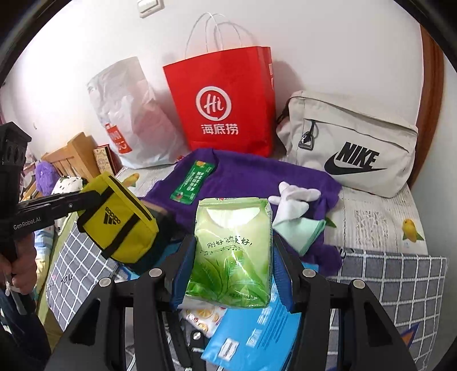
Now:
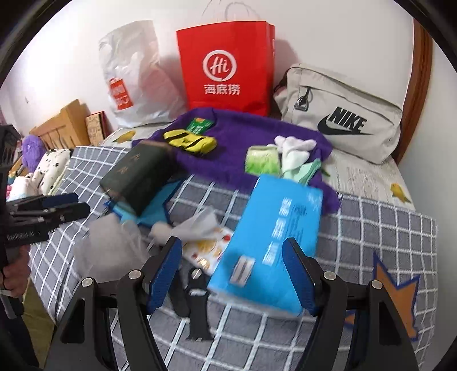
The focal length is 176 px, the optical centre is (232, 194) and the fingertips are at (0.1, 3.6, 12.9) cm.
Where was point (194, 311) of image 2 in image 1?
[195, 364]
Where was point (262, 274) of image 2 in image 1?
[244, 354]
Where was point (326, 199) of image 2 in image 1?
[326, 261]
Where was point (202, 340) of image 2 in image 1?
out of view
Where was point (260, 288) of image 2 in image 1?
[242, 364]
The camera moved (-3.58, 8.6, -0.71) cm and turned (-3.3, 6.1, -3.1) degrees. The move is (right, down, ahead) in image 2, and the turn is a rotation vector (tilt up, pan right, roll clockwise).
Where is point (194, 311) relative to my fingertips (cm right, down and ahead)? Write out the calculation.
Same point in image 1: (195, 364)
Lens distortion: too large to triangulate
Estimated depth ~ 16.4 cm
Right of the camera ~ -4.3 cm
Down from the camera ~ 13.3 cm
Offset = (right, down, depth) - fingertips = (-4.3, 13.3, 16.4) - (0.1, 3.6, 12.9) = (-4.4, 9.7, 3.5) cm
Would the fingertips close on that exact spot? no
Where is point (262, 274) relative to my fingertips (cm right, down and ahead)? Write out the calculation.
Same point in image 1: (244, 354)
Lens distortion: too large to triangulate
Estimated depth ~ 14.1 cm
Right of the camera ~ 2.7 cm
Down from the camera ~ 7.1 cm
Offset = (right, down, depth) - fingertips = (2.7, 7.1, 14.1) - (0.1, 3.6, 12.9) = (2.6, 3.5, 1.2) cm
Would the fingertips close on that exact spot? no
